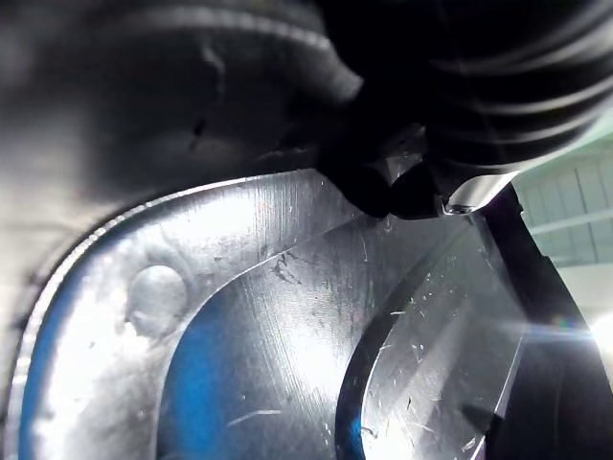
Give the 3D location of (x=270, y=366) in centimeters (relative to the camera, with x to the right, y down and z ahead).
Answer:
(-1.2, 3.6, 8.2)

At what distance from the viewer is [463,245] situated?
15.5 centimetres

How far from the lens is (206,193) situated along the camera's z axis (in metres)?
0.075

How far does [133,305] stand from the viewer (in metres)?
0.064

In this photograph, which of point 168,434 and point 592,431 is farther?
point 592,431

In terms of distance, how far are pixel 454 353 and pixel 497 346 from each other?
47 mm

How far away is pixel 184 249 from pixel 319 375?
0.056 metres

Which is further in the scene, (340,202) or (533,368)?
(533,368)

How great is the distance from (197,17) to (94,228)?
1.85 inches

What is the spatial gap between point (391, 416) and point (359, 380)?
0.022m

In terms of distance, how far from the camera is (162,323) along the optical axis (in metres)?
0.067

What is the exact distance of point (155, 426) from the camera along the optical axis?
0.064 metres

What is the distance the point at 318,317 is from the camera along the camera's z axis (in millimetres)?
92

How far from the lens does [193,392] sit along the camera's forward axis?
6.9 centimetres

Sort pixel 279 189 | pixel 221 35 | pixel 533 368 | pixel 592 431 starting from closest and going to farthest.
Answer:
pixel 221 35 < pixel 279 189 < pixel 592 431 < pixel 533 368

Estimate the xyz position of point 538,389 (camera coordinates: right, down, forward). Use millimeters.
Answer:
(123, 81, 155)

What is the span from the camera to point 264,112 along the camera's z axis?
6.9cm

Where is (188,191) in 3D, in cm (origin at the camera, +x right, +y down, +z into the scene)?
(-3.1, -1.2, 7.3)

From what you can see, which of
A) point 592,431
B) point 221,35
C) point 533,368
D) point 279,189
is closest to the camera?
point 221,35

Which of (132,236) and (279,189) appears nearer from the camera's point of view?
(132,236)

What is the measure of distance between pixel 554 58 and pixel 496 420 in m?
0.171

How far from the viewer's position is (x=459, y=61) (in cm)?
6.2

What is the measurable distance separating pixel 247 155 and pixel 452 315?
0.434 ft
